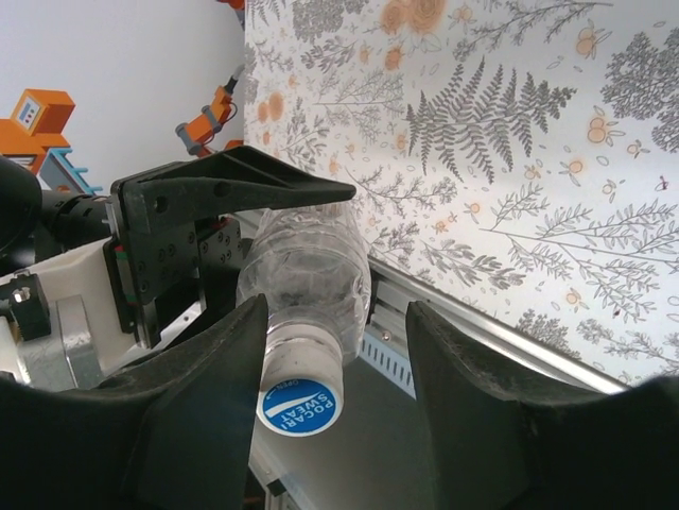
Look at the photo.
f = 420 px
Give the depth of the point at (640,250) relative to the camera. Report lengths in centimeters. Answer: ~27.2 centimeters
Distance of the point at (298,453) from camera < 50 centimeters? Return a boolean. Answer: False
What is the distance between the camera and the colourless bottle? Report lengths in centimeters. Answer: ~17.9 centimeters
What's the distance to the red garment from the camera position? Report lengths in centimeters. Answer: Not in this picture
